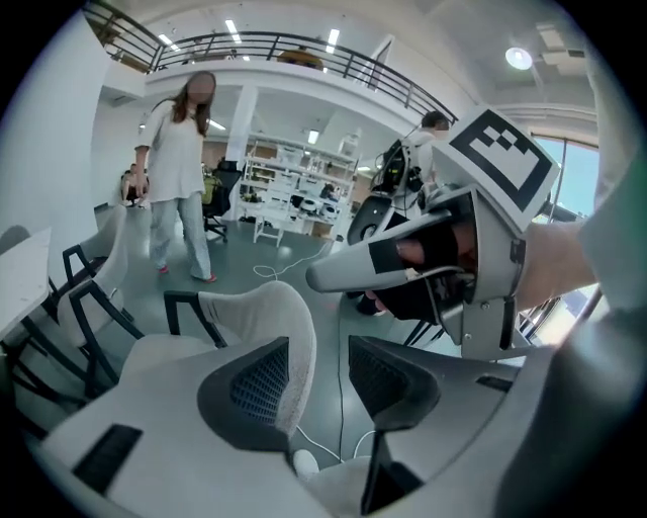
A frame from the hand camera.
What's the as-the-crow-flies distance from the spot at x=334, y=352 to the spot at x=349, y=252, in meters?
1.151
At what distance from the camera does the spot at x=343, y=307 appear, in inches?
58.6
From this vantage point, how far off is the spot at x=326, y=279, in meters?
0.114
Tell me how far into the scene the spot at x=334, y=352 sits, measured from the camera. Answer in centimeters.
103.0
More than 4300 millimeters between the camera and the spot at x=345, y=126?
No
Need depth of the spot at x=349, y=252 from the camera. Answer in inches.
4.0
